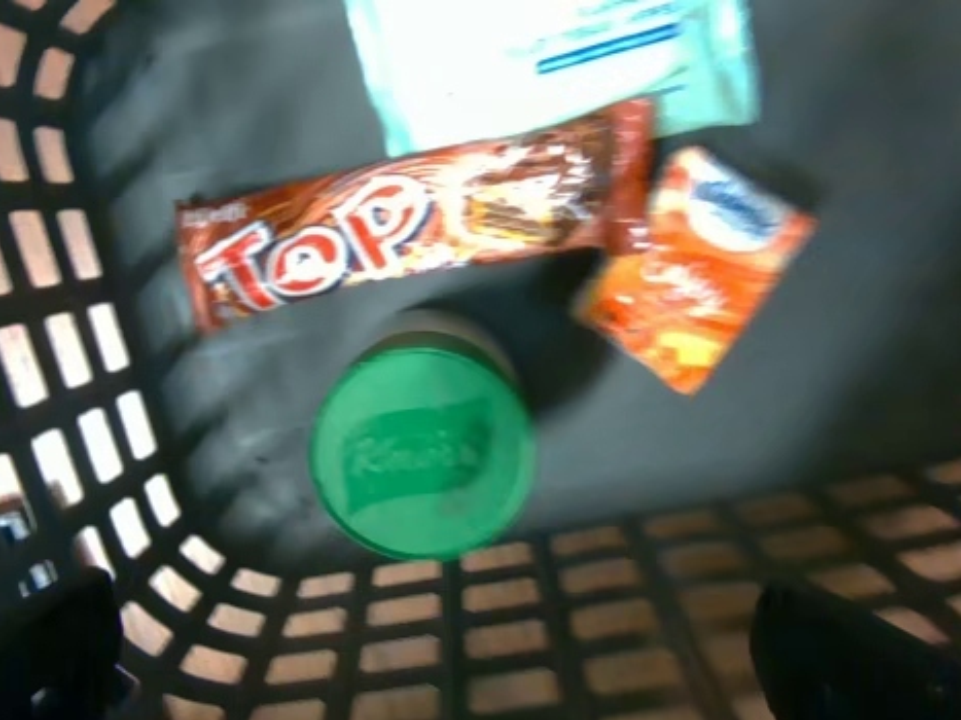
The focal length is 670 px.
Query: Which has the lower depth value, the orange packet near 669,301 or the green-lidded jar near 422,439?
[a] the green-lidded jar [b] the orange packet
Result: [a]
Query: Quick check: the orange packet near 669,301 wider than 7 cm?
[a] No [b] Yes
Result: [a]
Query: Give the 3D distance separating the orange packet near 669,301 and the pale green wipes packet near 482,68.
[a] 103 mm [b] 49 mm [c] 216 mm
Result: [a]
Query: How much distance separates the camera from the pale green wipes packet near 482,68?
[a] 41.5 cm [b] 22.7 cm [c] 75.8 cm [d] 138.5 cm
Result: [b]
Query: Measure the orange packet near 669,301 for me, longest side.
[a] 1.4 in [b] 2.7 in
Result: [b]
